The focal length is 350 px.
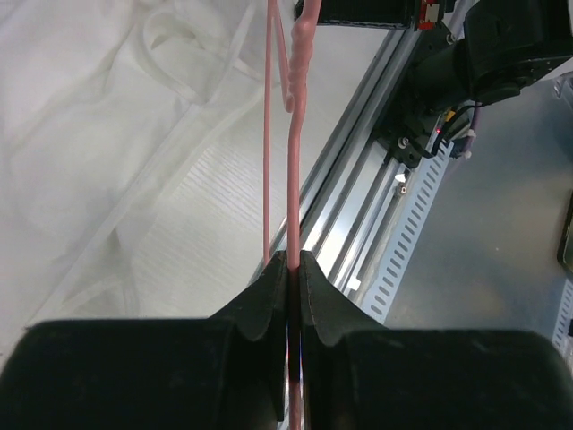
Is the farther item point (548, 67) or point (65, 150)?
point (548, 67)

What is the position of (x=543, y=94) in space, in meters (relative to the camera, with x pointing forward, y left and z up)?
(0.585, -0.428, 0.205)

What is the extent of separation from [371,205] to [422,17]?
201 mm

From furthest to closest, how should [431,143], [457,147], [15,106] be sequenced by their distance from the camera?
[457,147], [431,143], [15,106]

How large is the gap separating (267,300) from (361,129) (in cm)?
31.4

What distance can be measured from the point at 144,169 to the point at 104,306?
10.1 centimetres

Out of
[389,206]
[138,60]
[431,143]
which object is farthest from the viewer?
[431,143]

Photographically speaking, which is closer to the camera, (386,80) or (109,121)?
(109,121)

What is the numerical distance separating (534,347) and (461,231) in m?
0.457

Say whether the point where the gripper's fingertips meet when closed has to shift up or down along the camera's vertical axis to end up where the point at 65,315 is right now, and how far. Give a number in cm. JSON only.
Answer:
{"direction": "down", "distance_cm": 4.7}

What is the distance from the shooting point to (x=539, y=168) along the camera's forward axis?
56.0 centimetres

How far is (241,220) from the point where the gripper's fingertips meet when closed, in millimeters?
156

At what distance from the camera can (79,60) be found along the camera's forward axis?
0.733ft

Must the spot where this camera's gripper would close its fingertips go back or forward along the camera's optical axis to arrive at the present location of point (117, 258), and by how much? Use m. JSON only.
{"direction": "forward", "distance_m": 0.097}

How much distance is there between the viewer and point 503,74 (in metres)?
0.307

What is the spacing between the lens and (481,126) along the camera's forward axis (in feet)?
1.591

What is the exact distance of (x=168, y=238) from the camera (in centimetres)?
26.6

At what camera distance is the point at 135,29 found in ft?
0.787

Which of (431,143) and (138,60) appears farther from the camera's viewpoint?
(431,143)

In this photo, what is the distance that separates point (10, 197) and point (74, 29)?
113mm

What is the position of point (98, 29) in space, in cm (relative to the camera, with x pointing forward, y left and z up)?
(22.5, 12.6, 12.1)

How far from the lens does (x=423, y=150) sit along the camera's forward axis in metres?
0.383

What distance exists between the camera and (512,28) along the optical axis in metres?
0.290

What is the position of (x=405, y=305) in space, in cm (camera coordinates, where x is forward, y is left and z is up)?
(38.7, -12.7, -9.9)

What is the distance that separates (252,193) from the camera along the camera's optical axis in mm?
305

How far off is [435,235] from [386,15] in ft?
0.900

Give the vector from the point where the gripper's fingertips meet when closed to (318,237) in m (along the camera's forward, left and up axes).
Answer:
(0.188, -0.025, -0.002)
